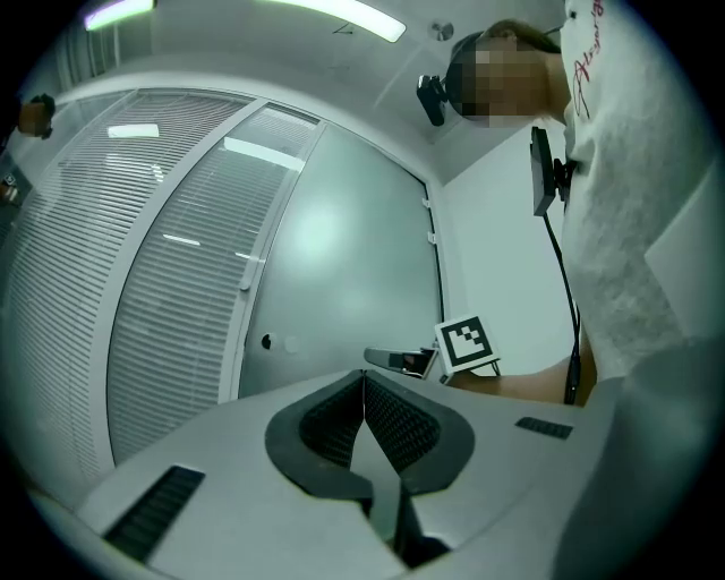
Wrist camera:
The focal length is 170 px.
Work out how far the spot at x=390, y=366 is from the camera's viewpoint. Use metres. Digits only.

0.226

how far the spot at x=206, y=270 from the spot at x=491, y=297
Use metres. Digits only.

1.292

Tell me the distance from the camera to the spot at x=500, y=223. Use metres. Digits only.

0.871

